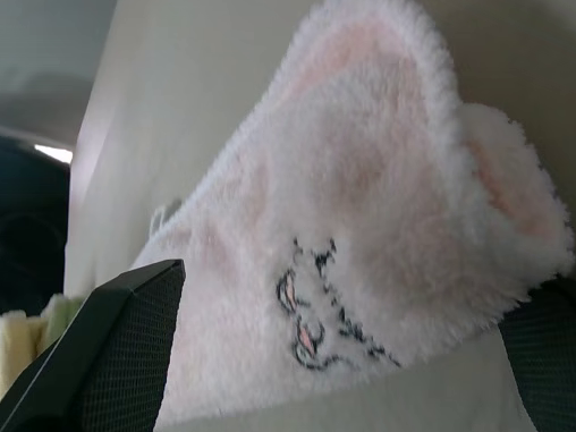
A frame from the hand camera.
what is distance of the towel located at (369, 214) to the camera
(Unit: cm) Answer in JSON.
=> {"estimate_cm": 9.1}
What distance separates the point at (108, 384) from the camera (cm)? Answer in JSON.
=> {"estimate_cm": 6.4}
How far apart are the towel located at (369, 214) and the point at (536, 183) in real space, point to point (cm)? Answer in JSON.
=> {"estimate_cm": 3.0}
How far does the point at (455, 188) lie from the point of view of this shot (cm)? Answer in JSON.
=> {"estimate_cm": 7.5}
What is the distance between the camera and the point at (318, 290) (cm)? Answer in JSON.
=> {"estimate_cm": 10.4}
From the point at (538, 277), how far is the point at (108, 384) (cm)? Answer in JSON.
=> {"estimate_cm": 7.0}
